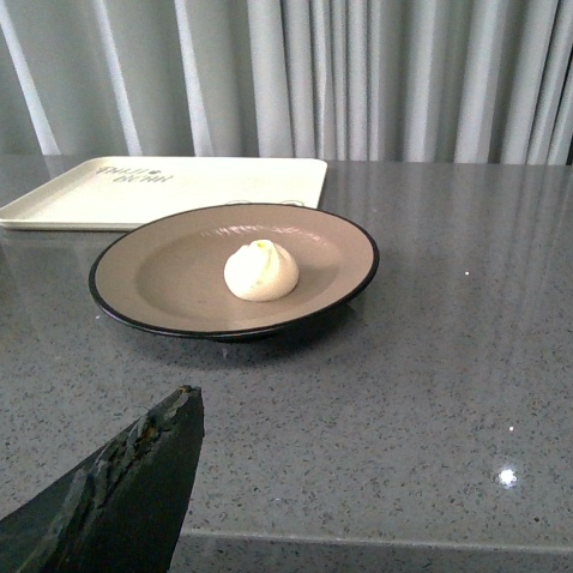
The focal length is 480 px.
Would rotating the camera to the right push the plate at <169, 276> further from the centre of view?
(A) no (B) yes
Answer: (B)
Cropping away the half of the image with the part of the plate at <169, 276>, which half would be kept, left or right?
(A) left (B) right
Answer: (B)
